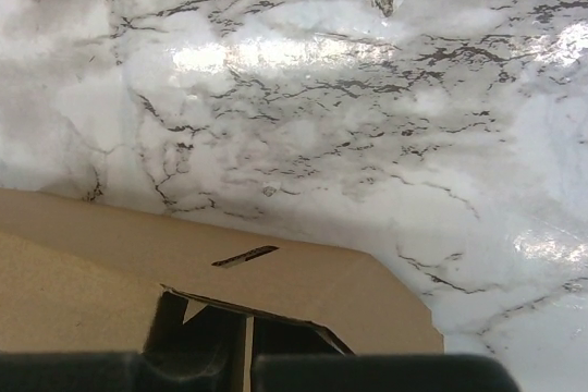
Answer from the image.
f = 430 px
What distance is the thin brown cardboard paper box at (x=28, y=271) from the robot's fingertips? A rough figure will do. 0.08 meters
